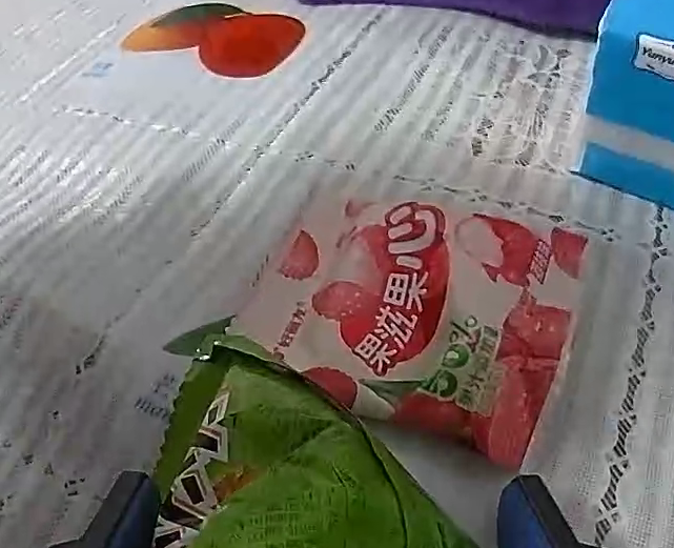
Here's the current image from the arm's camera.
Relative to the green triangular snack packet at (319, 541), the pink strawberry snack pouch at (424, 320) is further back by 2.0 inches.
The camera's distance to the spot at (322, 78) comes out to 9.1 inches.
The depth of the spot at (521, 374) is 5.0 inches.
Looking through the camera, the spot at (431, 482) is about 5.0 inches away.
